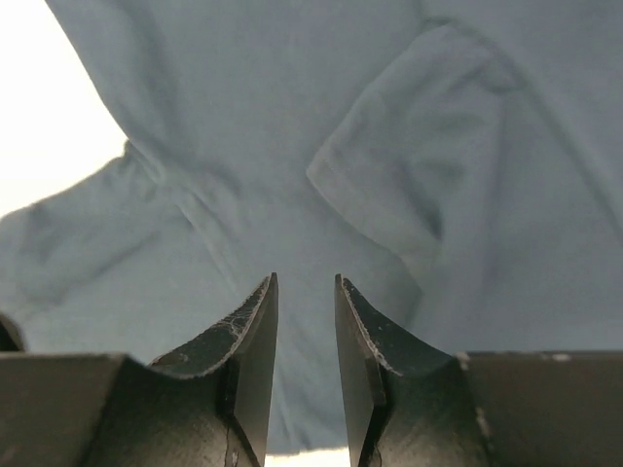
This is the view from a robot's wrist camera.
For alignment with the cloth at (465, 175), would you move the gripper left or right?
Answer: The answer is right.
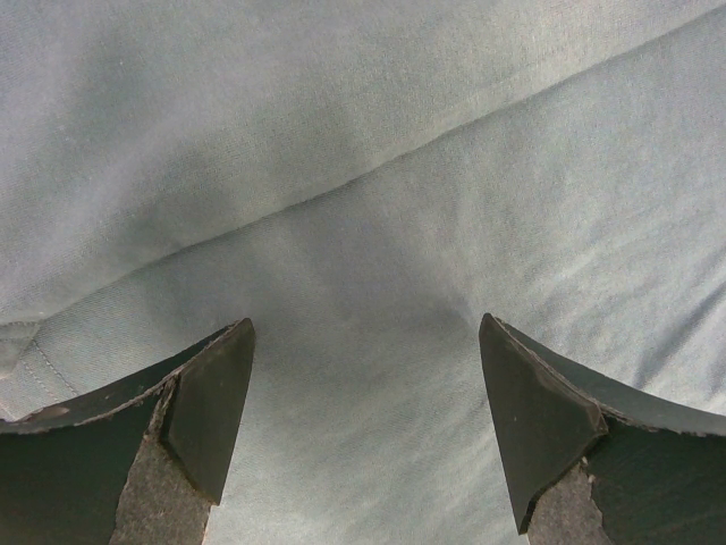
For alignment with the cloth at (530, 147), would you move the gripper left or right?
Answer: The answer is right.
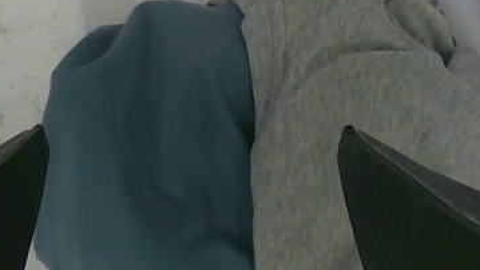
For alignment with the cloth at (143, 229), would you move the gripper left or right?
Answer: The answer is left.
